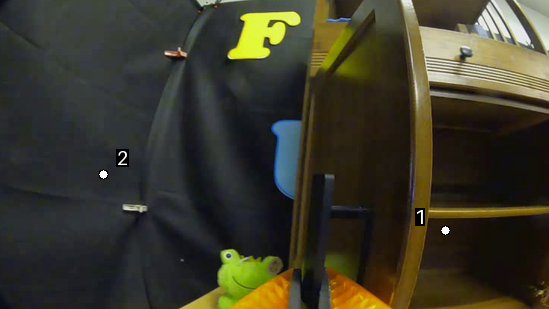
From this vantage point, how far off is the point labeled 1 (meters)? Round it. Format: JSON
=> {"answer_m": 0.63}
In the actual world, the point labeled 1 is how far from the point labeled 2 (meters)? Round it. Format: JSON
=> {"answer_m": 1.18}
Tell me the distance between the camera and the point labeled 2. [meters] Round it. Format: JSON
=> {"answer_m": 0.67}
